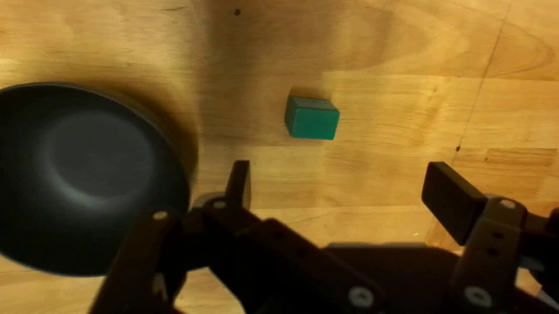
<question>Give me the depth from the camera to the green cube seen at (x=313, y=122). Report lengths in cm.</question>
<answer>Maybe 28.2 centimeters.</answer>
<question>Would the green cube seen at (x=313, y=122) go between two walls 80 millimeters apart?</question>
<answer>yes</answer>
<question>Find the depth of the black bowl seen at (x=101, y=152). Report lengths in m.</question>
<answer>Around 0.297 meters.</answer>
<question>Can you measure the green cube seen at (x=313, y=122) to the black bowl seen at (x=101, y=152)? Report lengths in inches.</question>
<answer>Looks like 7.8 inches.</answer>
